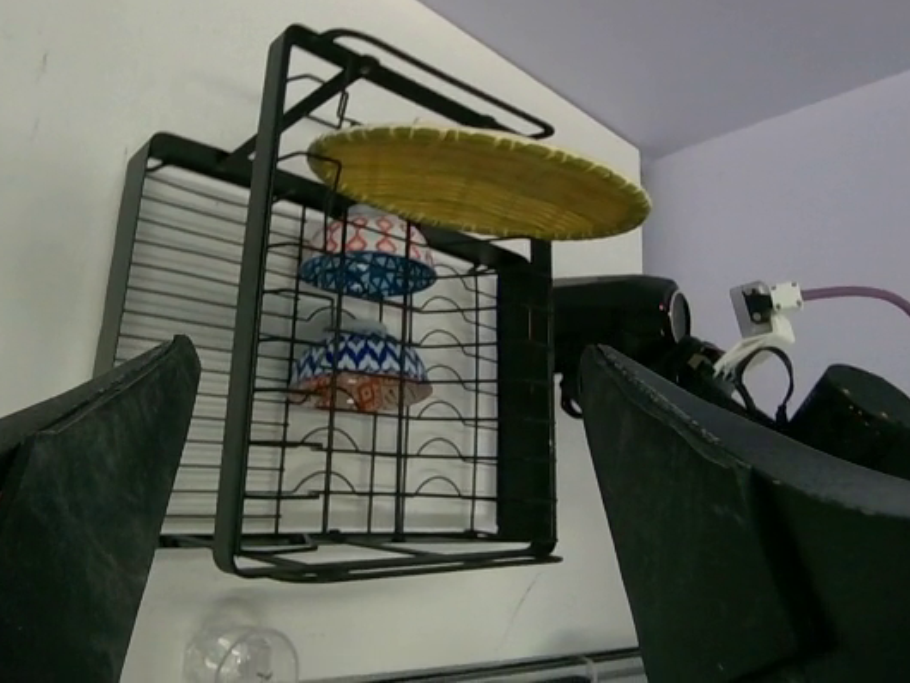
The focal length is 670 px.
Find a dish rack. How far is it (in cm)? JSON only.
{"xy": [299, 493], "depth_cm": 55.8}
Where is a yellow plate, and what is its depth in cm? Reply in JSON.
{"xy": [493, 184], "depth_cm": 38.1}
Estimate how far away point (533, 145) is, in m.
0.271
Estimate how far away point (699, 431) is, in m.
0.092
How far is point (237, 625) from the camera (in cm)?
51.2
